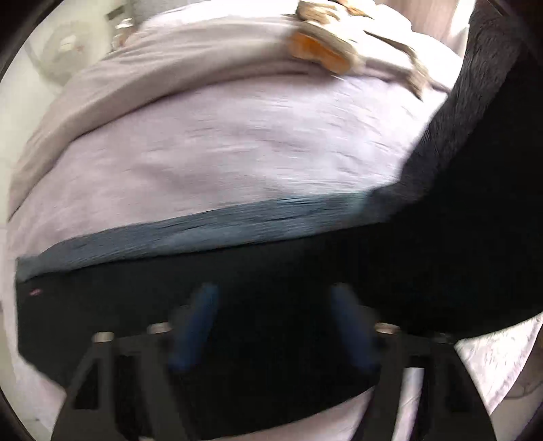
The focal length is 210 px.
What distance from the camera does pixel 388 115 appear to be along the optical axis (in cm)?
28.1

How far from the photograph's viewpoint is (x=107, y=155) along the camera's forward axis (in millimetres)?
209

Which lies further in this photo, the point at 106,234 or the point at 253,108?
the point at 253,108

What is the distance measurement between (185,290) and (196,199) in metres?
0.08

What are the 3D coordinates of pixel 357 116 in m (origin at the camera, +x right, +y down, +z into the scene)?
(0.132, -0.178, 0.273)

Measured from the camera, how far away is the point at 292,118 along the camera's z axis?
0.806ft

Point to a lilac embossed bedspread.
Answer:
[238,146]

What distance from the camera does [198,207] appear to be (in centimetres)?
18.2

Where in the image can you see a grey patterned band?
(210, 231)

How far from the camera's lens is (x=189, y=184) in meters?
0.19

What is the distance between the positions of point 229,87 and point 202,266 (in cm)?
26.2

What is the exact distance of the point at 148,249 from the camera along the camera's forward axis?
0.17m

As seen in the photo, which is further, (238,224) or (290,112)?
(290,112)

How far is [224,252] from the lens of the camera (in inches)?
6.61

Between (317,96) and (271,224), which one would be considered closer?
(271,224)

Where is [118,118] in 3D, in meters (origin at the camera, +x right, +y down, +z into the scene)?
(-0.251, -0.184, 0.238)

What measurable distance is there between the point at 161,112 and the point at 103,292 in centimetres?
24.8

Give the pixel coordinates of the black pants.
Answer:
[261,305]

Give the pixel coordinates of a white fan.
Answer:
[61,51]

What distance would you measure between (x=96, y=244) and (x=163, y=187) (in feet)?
0.33

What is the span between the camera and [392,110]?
285 mm
